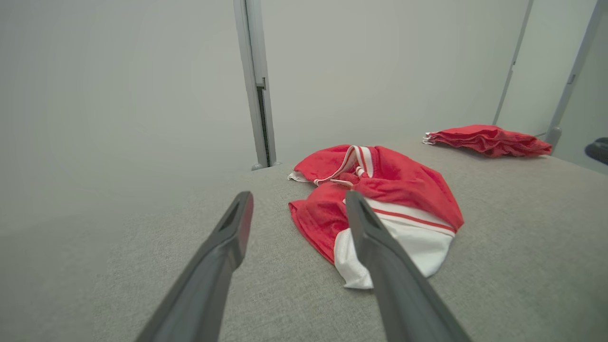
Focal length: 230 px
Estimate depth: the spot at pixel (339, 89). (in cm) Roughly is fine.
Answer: 73
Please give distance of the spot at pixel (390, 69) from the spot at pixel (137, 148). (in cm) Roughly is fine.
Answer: 81
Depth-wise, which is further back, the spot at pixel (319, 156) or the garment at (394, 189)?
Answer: spot at pixel (319, 156)
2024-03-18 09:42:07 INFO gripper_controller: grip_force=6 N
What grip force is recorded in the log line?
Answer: The recorded grip force is 6 N.
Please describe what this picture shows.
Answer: The picture shows a crumpled red and white piece of fabric in front of two dark gripper fingers on a grey surface, with another red piece of fabric further back near pale panels.
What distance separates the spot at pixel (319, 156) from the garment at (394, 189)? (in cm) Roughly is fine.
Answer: 17
